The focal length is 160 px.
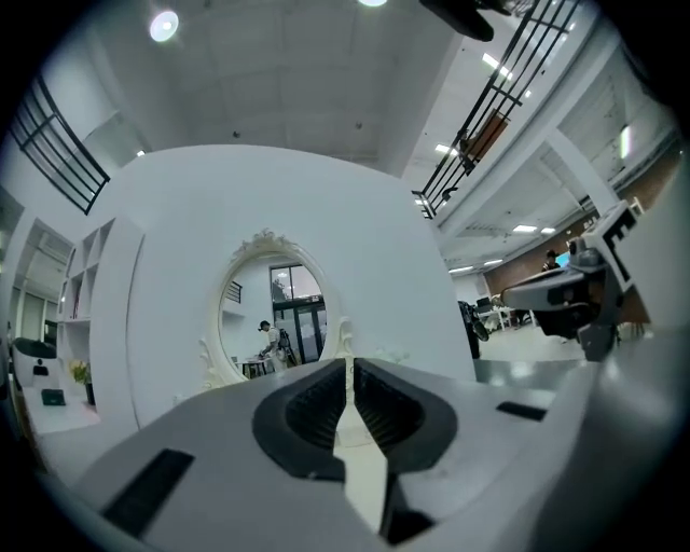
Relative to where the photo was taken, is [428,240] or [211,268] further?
[428,240]

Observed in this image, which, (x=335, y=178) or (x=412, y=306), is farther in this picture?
(x=335, y=178)

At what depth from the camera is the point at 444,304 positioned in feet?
2.435

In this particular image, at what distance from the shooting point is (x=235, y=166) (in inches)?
36.26

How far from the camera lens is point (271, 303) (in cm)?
66.0

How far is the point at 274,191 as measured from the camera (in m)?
0.857

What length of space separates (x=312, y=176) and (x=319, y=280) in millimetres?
734

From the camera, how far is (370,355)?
0.622 metres

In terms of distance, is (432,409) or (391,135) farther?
(391,135)

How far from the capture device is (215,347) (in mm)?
504

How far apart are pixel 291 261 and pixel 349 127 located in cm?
497.3

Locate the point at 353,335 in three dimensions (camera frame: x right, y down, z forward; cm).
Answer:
(2.8, 24.4, 64.2)

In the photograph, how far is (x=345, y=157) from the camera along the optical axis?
451.1cm

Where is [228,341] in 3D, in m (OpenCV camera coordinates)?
(-0.493, 0.271, 0.563)

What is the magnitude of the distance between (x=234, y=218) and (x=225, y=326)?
22.60 inches

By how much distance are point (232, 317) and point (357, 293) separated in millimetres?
559

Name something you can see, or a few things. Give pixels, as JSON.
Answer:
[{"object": "oval mirror", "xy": [270, 320]}]

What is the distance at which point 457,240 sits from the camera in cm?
307.8
